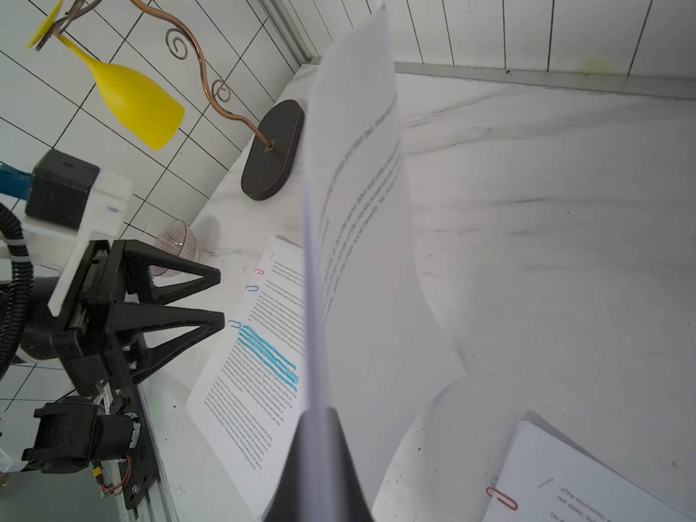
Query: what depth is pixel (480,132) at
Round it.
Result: 39 centimetres.
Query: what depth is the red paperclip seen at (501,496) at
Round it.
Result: 25 centimetres.
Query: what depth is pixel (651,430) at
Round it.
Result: 24 centimetres.
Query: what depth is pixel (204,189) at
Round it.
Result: 67 centimetres.
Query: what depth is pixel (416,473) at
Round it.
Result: 28 centimetres.
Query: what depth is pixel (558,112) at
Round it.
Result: 36 centimetres.
